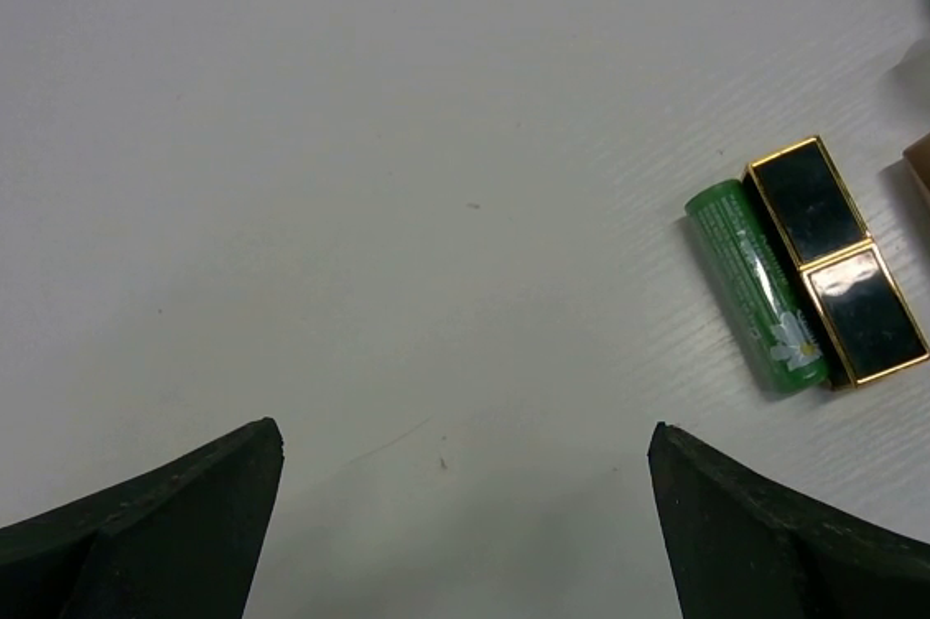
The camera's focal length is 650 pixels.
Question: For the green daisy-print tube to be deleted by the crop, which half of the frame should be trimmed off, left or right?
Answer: right

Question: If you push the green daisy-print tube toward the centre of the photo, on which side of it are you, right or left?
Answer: right

